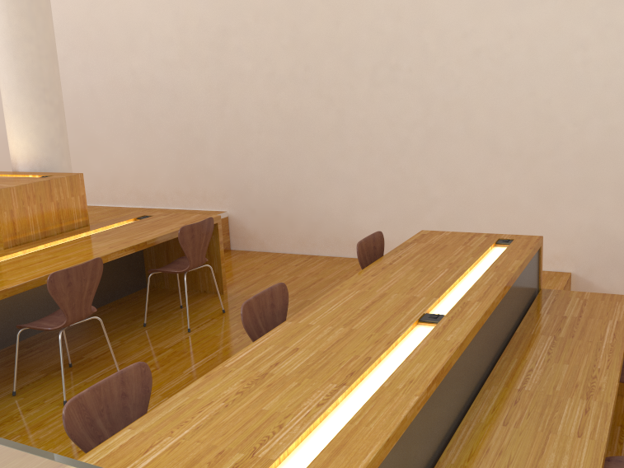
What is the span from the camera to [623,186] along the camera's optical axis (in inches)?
211

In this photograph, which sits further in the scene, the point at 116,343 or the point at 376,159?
the point at 376,159

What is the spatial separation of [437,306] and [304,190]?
3.50 m

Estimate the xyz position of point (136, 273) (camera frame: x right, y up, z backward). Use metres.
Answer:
(-1.37, -0.31, -5.80)

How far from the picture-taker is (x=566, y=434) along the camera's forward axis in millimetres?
2593

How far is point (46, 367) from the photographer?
4336mm

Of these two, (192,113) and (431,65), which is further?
(192,113)

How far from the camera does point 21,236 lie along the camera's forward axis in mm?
4859

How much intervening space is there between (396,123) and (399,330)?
3.46m

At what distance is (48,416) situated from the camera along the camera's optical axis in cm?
369

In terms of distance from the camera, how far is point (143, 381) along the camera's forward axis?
2457mm

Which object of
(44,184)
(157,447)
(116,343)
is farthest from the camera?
(44,184)

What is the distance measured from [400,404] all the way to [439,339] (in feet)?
1.88

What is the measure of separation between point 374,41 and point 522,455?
4.22 metres

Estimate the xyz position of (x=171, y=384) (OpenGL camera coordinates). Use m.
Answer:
(-0.76, -0.81, -3.99)

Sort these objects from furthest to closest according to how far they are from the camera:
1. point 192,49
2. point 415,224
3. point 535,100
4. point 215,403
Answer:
point 192,49 > point 415,224 > point 535,100 > point 215,403

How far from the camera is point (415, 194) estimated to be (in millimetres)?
6106

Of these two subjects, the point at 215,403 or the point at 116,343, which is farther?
the point at 116,343

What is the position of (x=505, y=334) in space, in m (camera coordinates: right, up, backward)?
(0.94, -0.49, -3.49)

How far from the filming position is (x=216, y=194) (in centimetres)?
700

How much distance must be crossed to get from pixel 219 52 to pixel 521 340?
13.9ft

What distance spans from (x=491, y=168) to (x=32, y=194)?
11.1ft

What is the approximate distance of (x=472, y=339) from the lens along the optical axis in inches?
112
